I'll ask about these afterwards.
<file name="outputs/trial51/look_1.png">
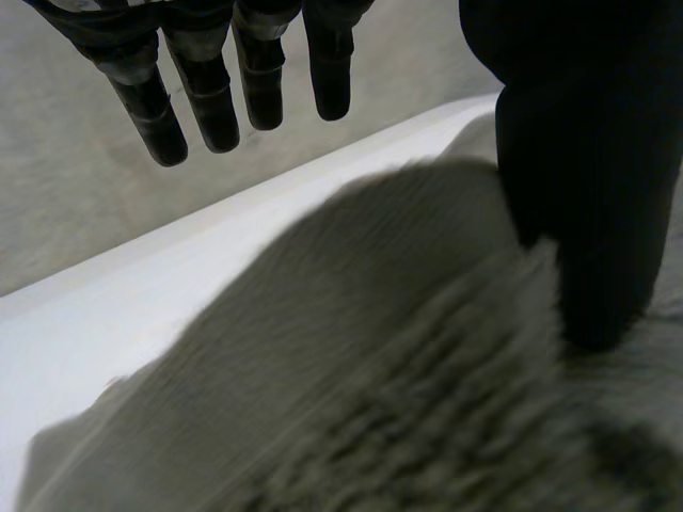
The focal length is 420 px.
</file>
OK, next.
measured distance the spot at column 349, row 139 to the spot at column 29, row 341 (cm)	58.5
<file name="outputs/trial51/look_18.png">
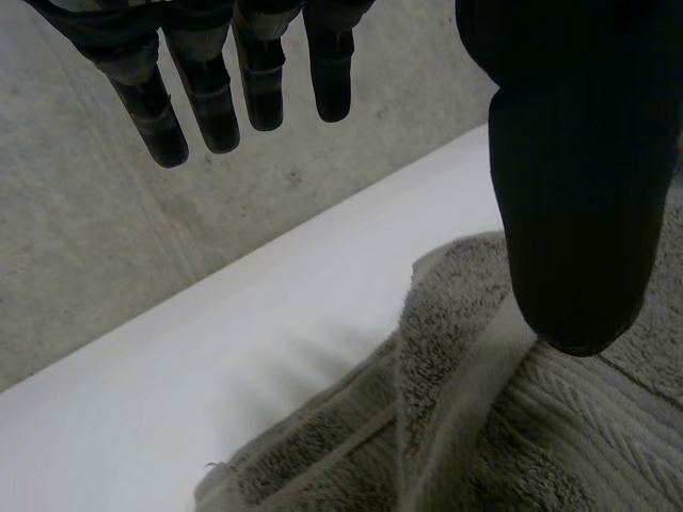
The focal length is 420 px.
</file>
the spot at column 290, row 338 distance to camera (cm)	30.2
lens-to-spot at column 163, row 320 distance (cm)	49.7
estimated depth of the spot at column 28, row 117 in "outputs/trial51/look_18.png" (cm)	50.1
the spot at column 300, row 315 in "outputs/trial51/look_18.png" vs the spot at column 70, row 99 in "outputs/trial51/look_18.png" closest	spot at column 300, row 315 in "outputs/trial51/look_18.png"
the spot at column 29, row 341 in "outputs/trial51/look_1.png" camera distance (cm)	31.6
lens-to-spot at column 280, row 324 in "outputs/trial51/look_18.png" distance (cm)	33.4
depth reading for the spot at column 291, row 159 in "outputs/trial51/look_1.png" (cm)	70.7
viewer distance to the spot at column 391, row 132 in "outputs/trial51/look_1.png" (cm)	73.7
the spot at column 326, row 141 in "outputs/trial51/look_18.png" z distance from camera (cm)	69.7
